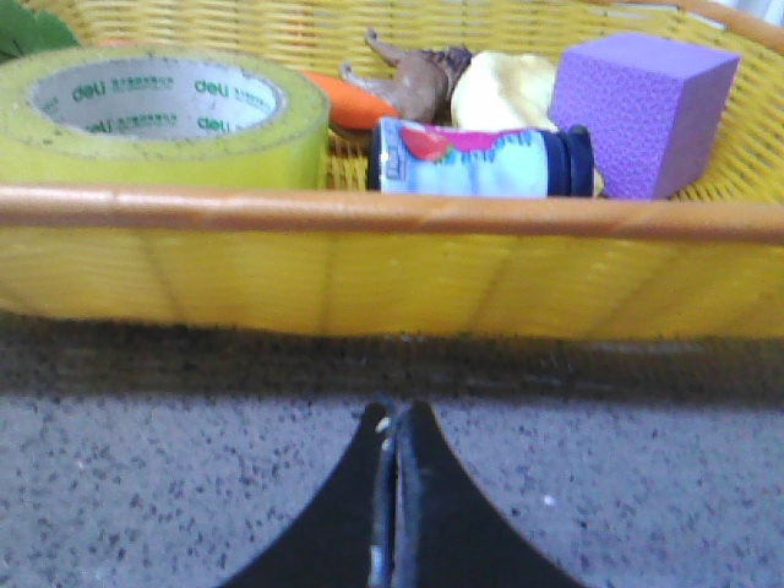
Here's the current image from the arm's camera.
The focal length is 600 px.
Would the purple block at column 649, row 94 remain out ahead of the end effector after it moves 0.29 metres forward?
no
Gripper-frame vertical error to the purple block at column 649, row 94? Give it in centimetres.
5.5 centimetres up
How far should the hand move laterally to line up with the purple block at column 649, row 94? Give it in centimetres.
10.9 centimetres to the right
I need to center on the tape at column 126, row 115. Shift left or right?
left
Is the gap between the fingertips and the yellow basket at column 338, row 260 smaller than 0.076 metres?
yes
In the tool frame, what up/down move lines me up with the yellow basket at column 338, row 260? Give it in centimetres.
2.2 centimetres up
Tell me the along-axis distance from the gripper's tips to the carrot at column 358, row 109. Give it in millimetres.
201 millimetres
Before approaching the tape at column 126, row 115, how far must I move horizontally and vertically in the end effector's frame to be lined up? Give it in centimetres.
10.6 centimetres to the left; 4.8 centimetres up
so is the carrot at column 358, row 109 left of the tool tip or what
yes
